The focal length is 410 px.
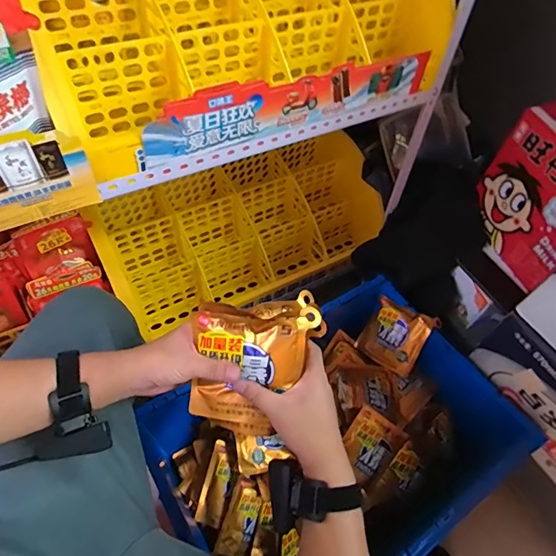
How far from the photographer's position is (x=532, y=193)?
79.8cm

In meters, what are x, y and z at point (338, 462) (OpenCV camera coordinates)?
(0.062, 0.189, 0.422)

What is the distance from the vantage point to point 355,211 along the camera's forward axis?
1.17 metres

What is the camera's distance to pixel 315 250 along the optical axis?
111.5 centimetres

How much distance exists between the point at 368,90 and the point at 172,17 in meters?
0.33

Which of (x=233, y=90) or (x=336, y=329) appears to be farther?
(x=336, y=329)

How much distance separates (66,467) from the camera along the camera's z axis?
48.1cm

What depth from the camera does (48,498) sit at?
0.46 metres

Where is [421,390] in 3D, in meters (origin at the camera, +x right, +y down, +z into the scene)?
(0.292, 0.229, 0.839)

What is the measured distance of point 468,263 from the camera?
951mm

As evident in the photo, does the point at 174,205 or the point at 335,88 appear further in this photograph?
the point at 174,205

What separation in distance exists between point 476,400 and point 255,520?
447 mm

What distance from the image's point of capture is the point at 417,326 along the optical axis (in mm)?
832

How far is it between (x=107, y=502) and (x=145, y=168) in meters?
0.41

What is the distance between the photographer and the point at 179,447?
0.83m

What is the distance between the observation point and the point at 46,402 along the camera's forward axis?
0.41 metres

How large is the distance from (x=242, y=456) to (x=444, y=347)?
449 millimetres

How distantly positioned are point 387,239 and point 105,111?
2.289 ft

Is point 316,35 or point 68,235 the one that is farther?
point 68,235

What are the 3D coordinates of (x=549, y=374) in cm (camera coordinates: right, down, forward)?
(43.7, 15.5, 66.4)

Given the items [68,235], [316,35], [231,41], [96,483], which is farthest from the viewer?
[68,235]

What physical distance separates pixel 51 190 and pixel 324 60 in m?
0.50

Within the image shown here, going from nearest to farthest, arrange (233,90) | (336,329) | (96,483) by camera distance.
(96,483)
(233,90)
(336,329)
